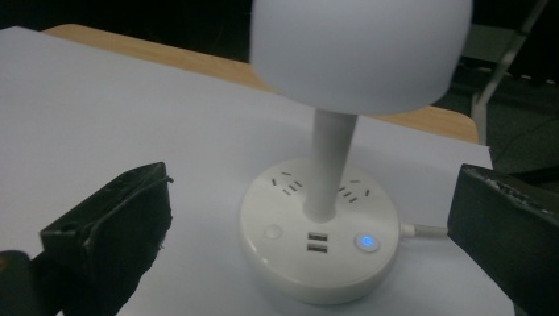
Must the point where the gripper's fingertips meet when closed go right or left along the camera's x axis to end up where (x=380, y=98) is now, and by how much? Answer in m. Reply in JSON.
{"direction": "right", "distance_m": 0.028}

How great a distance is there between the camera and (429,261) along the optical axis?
0.217 m

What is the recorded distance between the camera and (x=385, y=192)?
0.228 m

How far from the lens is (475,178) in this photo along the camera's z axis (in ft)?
0.249

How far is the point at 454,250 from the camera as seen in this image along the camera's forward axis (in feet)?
0.733

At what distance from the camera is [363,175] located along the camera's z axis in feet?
0.791

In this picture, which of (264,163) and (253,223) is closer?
(253,223)

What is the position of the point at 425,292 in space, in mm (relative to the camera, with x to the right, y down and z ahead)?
(103, 95, 200)

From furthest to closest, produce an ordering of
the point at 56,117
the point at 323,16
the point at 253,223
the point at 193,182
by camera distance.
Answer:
the point at 56,117
the point at 193,182
the point at 253,223
the point at 323,16

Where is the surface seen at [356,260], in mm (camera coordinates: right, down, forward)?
(50, 66, 185)

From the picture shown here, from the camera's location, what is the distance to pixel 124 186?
0.072 meters

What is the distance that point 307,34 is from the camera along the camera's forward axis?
0.332 feet

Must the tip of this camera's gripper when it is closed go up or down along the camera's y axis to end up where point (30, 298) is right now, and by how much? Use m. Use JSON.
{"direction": "down", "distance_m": 0.016}

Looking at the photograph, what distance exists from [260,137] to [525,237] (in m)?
0.269

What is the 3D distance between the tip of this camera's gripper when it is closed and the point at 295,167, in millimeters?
132

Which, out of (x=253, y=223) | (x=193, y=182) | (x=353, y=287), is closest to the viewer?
(x=353, y=287)

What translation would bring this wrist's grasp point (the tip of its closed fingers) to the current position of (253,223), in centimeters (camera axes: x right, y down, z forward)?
(-2.7, 4.0, 9.1)

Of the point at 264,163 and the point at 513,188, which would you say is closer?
the point at 513,188

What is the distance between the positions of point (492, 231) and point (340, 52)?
70mm

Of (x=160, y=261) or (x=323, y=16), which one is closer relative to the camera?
(x=323, y=16)

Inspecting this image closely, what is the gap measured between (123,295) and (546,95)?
2.275 metres

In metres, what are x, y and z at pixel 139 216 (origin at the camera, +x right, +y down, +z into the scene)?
(-0.034, 0.014, 0.070)

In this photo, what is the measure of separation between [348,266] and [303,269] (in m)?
0.029

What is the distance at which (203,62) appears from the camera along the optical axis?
0.489 m

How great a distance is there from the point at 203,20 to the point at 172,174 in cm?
149.0

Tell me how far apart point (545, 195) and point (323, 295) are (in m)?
0.140

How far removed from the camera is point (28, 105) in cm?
35.4
